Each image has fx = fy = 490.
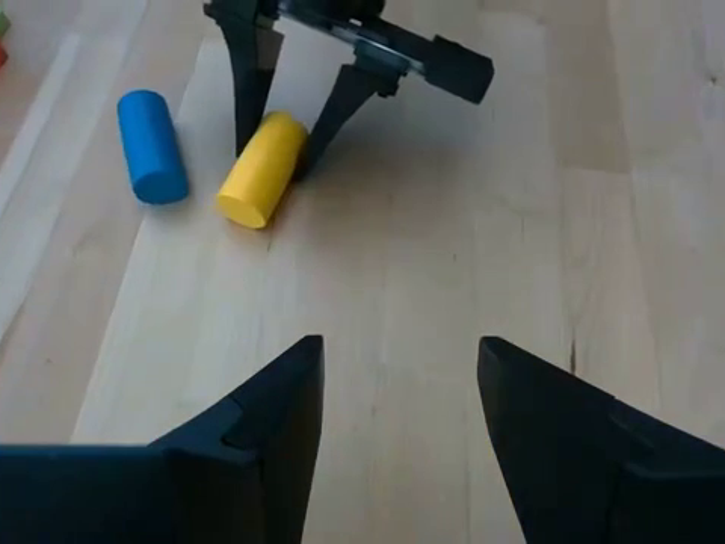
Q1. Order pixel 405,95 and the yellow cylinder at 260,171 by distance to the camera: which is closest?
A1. The yellow cylinder at 260,171

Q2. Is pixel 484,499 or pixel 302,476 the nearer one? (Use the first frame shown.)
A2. Pixel 302,476

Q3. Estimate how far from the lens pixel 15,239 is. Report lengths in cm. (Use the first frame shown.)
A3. Approx. 26.2 cm

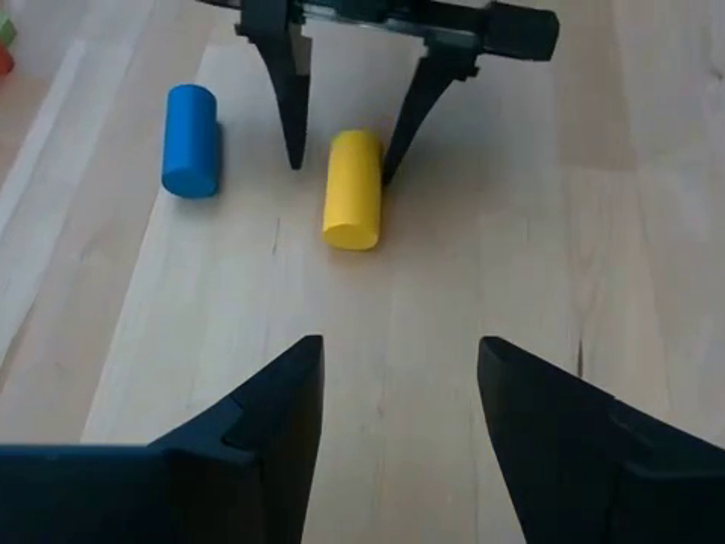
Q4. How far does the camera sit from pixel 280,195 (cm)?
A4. Approx. 28.3 cm

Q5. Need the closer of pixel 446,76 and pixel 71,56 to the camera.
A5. Pixel 446,76

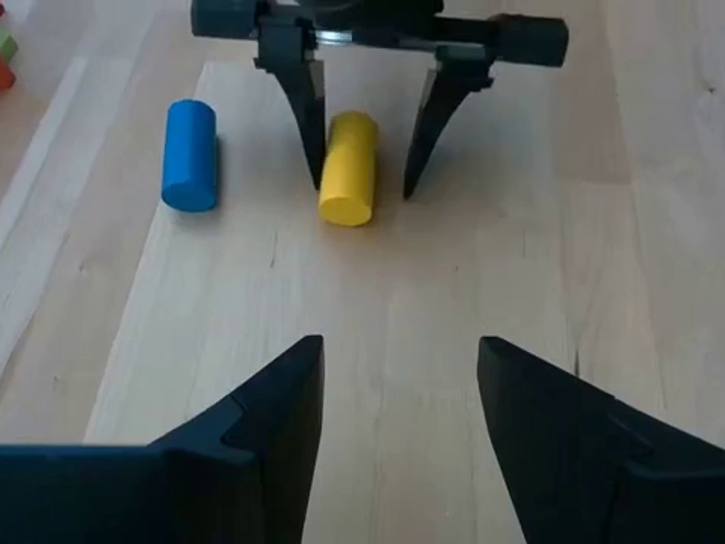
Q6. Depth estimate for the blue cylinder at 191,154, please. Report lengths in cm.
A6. Approx. 26.8 cm

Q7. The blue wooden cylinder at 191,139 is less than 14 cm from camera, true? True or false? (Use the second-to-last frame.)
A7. False

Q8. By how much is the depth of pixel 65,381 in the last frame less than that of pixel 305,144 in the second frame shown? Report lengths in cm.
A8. 6.0 cm

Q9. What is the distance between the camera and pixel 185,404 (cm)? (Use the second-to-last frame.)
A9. Approx. 23.3 cm

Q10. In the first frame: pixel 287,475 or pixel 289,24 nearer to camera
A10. Pixel 287,475

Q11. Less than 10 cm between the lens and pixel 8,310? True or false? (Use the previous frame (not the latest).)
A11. False

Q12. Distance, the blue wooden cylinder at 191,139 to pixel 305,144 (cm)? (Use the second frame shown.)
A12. Approx. 6.9 cm

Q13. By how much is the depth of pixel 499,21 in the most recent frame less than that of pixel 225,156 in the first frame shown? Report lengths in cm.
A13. 5.5 cm

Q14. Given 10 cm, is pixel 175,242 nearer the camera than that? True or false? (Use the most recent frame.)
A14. False

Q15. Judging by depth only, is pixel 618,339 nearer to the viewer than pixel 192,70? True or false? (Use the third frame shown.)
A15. True

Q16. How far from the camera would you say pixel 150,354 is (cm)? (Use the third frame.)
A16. Approx. 24.6 cm

